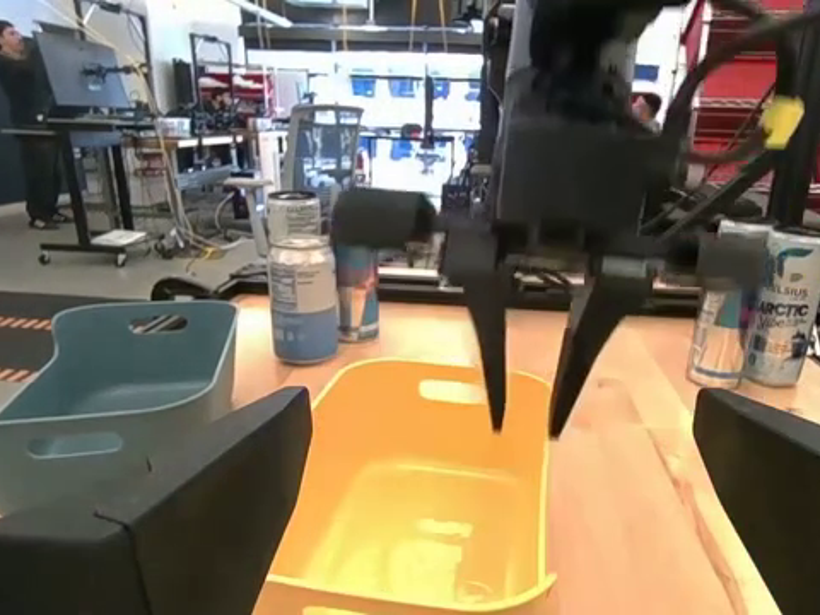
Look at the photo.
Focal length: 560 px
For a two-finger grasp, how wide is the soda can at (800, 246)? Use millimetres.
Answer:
58 mm
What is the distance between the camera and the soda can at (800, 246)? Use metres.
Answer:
0.54 m
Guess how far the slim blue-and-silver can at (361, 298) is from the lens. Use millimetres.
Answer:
613 mm
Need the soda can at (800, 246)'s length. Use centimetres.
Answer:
16 cm
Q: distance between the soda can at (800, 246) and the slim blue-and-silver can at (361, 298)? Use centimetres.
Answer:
45 cm
